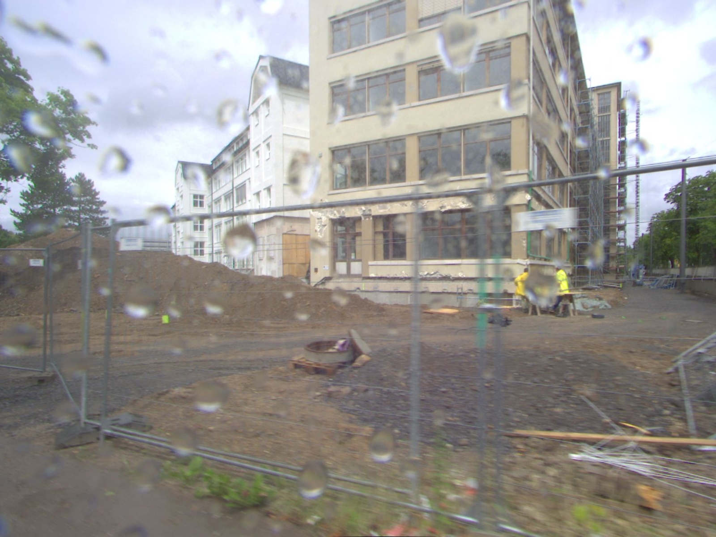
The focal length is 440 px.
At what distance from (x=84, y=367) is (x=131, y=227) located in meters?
5.21

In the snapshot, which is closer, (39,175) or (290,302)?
(290,302)

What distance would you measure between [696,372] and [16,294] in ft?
70.2

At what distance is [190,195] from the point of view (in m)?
77.9

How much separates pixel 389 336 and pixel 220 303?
7.75 m

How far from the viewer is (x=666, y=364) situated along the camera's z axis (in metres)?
7.10

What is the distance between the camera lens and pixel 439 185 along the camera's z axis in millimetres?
23510

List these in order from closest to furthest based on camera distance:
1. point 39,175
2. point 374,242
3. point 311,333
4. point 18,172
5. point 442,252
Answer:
point 311,333 < point 18,172 < point 39,175 < point 442,252 < point 374,242

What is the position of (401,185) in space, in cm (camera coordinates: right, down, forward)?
(248, -449, 2470)

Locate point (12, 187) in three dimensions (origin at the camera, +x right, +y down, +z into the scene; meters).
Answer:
(-14.99, -3.36, 20.11)

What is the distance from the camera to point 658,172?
196 centimetres

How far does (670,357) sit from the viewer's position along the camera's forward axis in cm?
745

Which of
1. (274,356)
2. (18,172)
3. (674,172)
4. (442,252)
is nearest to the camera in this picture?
(674,172)

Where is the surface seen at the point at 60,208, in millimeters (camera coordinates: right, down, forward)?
(-46222, -8940, 71396)

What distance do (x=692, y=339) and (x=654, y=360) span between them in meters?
2.84

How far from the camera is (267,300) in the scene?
613 inches

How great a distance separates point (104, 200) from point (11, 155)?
65066 millimetres

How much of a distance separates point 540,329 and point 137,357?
32.7 ft

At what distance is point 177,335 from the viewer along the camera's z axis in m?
11.1

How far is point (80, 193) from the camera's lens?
7107cm

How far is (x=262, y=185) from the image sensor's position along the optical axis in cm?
4205

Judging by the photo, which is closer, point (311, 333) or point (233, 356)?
point (233, 356)

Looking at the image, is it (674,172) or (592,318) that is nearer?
(674,172)
